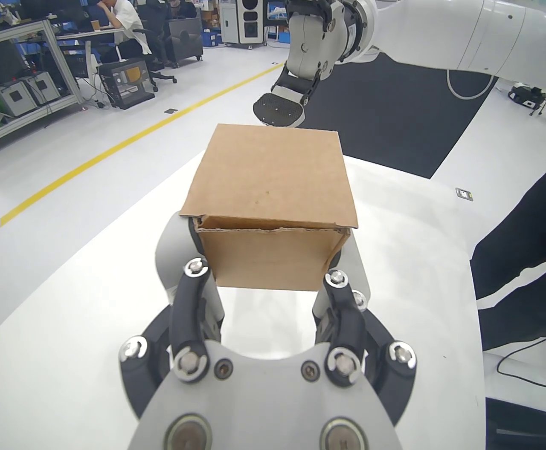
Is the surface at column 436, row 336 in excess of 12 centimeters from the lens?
Yes
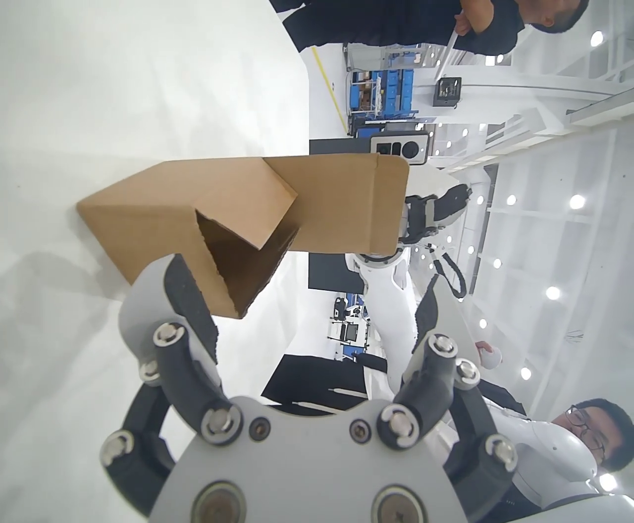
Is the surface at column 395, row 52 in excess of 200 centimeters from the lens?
Yes
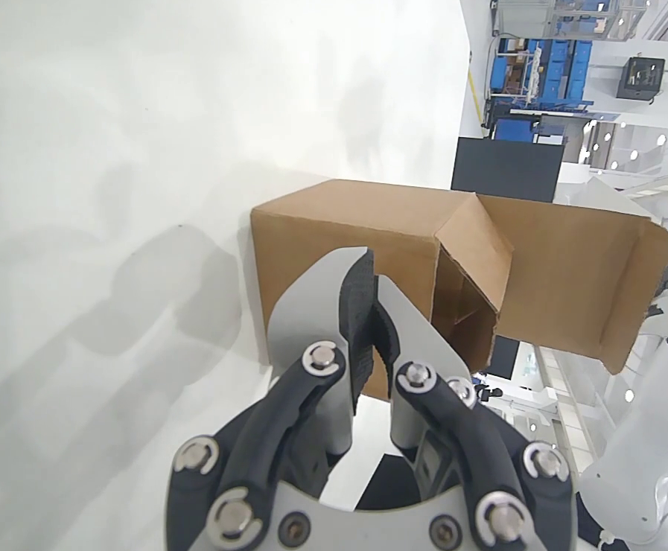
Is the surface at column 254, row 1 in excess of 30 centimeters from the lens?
No
